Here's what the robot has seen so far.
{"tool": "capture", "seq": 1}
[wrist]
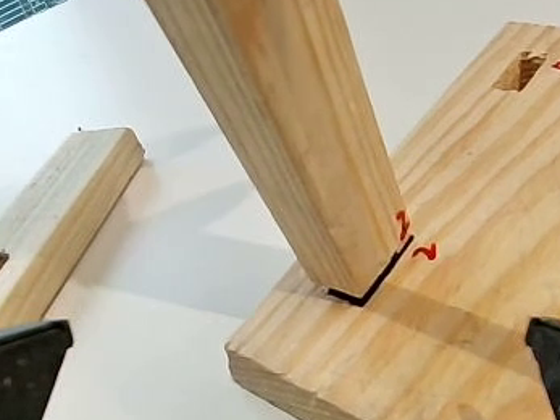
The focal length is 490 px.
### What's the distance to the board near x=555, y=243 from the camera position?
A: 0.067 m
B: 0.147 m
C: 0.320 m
B: 0.147 m

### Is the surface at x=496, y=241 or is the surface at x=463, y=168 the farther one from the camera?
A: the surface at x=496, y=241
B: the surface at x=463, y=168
B: the surface at x=463, y=168

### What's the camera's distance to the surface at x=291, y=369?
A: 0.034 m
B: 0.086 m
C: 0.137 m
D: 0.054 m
C: 0.137 m

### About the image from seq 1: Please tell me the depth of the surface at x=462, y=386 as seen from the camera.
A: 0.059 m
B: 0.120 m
B: 0.120 m

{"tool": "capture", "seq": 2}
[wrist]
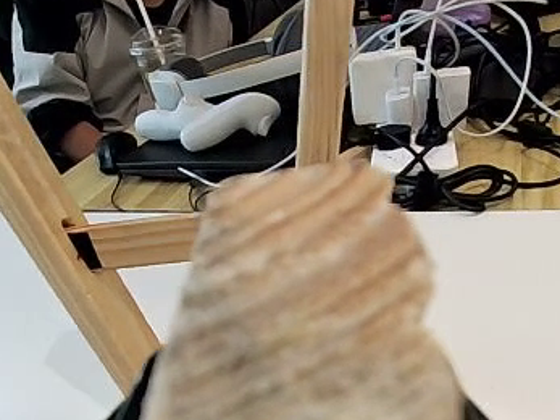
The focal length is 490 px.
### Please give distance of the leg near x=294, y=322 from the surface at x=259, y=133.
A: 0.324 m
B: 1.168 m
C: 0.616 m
C: 0.616 m

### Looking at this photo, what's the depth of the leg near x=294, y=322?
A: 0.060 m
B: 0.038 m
A: 0.060 m

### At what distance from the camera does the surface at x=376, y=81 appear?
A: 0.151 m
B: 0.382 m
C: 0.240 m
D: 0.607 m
D: 0.607 m

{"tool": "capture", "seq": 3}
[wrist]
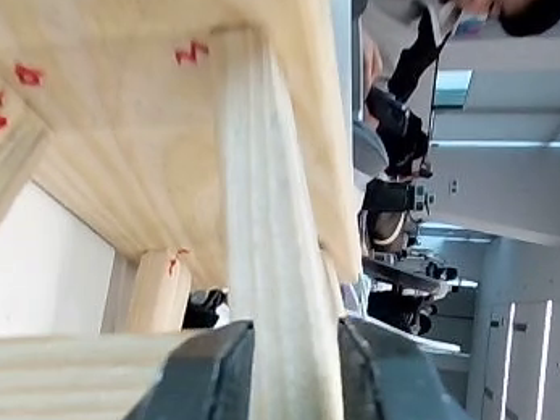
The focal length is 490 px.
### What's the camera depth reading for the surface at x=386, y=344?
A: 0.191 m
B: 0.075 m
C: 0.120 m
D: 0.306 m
B: 0.075 m

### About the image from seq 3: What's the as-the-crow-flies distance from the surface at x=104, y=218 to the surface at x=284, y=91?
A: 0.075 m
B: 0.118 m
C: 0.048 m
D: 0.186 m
D: 0.186 m

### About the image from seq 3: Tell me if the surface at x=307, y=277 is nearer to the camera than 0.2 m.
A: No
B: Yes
B: Yes

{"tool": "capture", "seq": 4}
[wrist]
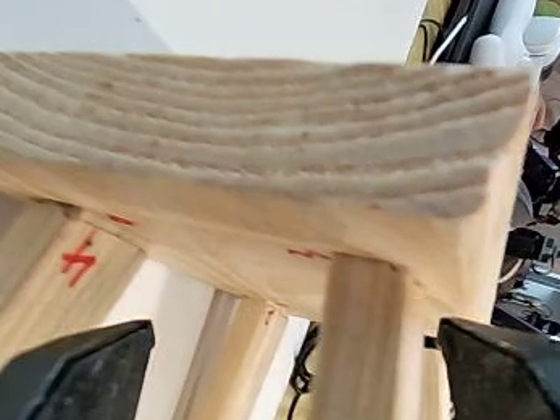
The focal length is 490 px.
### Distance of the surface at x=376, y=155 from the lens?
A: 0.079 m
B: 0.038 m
A: 0.079 m

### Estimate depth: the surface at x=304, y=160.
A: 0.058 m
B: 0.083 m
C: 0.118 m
B: 0.083 m

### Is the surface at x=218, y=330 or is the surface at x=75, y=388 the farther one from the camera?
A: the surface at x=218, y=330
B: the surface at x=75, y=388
A: the surface at x=218, y=330

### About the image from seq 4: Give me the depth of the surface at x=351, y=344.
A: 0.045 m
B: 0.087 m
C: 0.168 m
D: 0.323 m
B: 0.087 m

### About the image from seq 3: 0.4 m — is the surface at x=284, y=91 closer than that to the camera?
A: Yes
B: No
A: Yes

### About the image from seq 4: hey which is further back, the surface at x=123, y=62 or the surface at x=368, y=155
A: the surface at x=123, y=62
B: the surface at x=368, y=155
A: the surface at x=123, y=62

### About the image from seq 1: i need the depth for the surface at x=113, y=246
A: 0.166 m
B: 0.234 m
B: 0.234 m

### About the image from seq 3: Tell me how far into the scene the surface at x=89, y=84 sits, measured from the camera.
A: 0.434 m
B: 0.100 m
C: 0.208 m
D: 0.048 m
C: 0.208 m

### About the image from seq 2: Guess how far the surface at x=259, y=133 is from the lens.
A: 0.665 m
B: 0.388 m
A: 0.665 m

